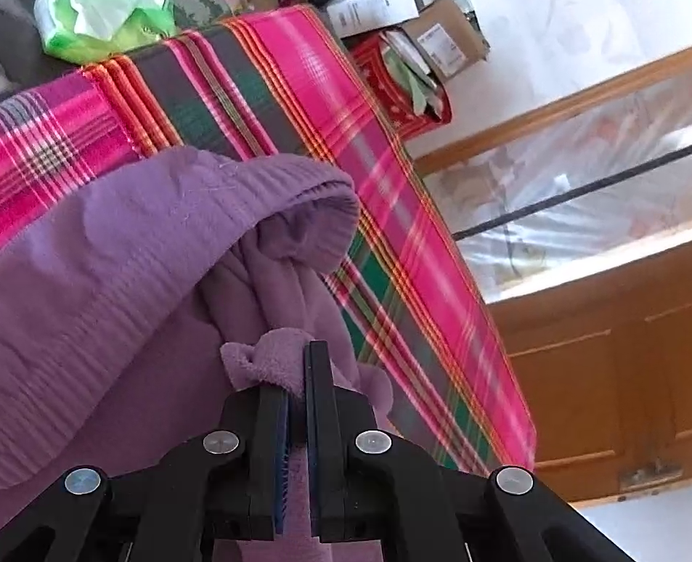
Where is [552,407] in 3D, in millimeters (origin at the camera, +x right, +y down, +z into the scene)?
(670, 419, 1308)

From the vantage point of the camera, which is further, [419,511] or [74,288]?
[74,288]

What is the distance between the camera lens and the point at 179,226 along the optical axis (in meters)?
0.166

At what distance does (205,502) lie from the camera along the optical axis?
6.9 centimetres

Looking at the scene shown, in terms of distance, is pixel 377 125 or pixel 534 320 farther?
pixel 534 320

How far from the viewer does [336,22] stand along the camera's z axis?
103.8 cm

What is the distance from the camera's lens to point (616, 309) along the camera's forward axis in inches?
57.98

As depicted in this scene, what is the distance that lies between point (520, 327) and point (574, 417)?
1.839 feet

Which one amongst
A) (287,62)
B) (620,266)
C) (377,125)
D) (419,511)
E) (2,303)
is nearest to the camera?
(419,511)

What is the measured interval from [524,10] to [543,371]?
3.804 feet

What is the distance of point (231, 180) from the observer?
17.7 centimetres

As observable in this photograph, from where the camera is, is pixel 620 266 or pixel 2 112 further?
pixel 620 266

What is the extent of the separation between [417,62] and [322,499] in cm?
114.6

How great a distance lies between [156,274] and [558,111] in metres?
1.298

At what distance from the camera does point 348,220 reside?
0.796 ft

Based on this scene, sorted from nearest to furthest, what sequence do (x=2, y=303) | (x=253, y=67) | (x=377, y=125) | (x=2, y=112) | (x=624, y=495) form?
(x=2, y=303) → (x=2, y=112) → (x=253, y=67) → (x=377, y=125) → (x=624, y=495)

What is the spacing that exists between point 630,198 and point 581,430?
36.01 inches

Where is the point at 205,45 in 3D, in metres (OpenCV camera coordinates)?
(-0.096, -0.164, 0.271)

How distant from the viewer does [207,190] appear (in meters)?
0.172

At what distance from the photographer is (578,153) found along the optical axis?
1.453 m

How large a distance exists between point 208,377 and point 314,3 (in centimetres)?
120.8

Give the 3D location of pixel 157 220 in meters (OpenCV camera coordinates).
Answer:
(-0.075, -0.023, 0.166)

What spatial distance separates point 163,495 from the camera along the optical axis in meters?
0.066
